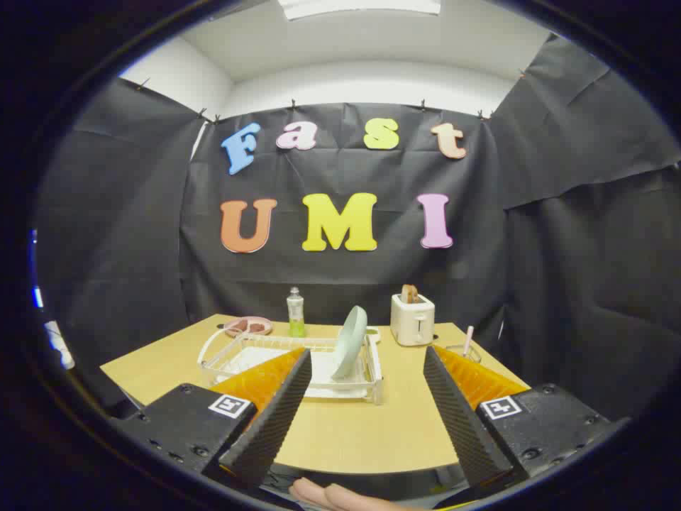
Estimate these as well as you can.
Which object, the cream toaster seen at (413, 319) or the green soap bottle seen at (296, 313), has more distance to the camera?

green soap bottle

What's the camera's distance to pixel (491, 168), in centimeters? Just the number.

98.1

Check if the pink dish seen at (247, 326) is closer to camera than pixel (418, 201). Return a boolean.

True

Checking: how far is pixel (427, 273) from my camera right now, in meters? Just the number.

1.025

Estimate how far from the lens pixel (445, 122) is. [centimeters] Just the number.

102.0

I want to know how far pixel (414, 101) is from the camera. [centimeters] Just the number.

103.4

